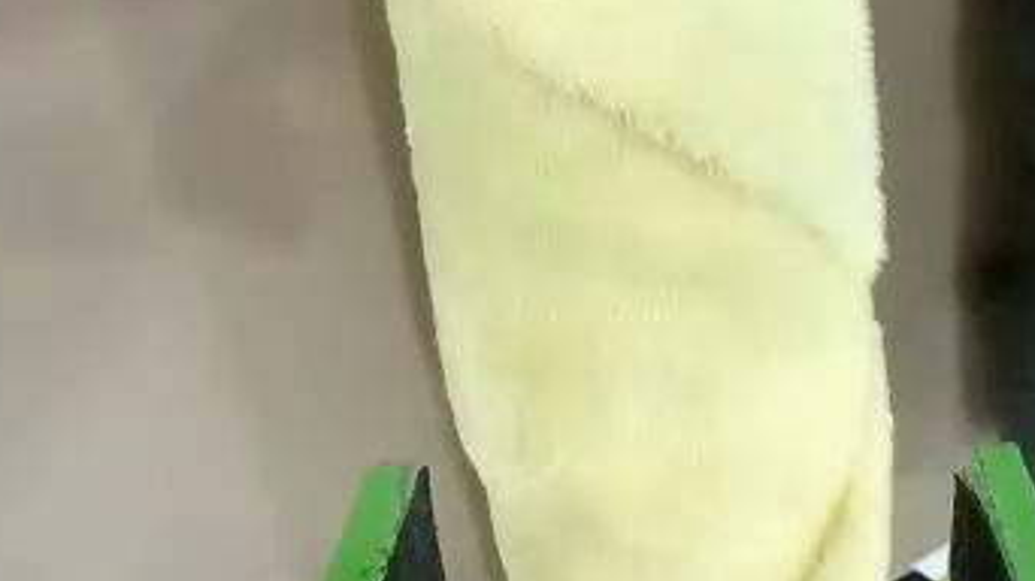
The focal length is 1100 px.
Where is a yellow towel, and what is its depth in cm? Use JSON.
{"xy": [652, 267], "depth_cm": 16.3}
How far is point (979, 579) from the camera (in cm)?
12.2
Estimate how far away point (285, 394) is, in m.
0.20
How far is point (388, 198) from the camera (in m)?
0.21
